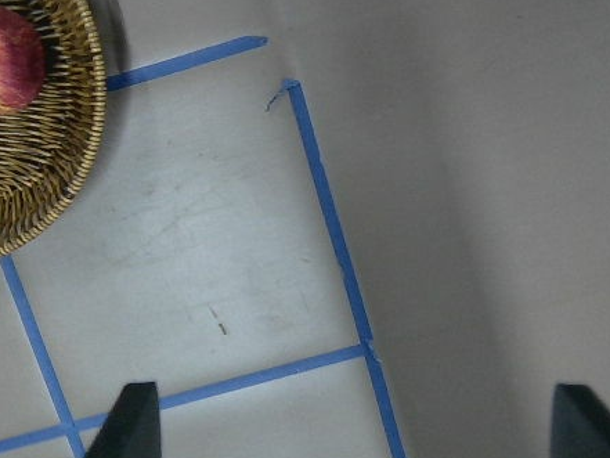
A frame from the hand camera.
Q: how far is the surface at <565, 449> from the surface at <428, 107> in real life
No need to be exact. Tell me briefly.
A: approx 342 mm
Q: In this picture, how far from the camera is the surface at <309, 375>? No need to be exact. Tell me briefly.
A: Estimated at 504 mm.
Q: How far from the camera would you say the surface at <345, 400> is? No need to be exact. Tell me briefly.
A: Depth: 511 mm.
